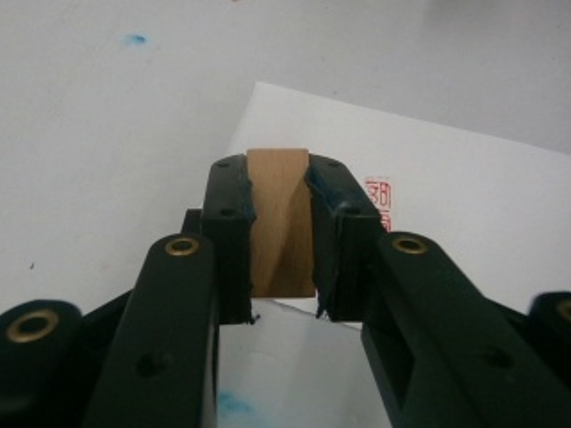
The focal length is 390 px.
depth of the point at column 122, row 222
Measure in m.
0.168
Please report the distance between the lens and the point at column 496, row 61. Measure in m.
0.197
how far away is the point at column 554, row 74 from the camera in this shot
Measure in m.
0.193
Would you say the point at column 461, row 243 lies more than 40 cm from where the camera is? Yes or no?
No.
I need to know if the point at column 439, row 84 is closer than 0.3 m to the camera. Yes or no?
Yes.
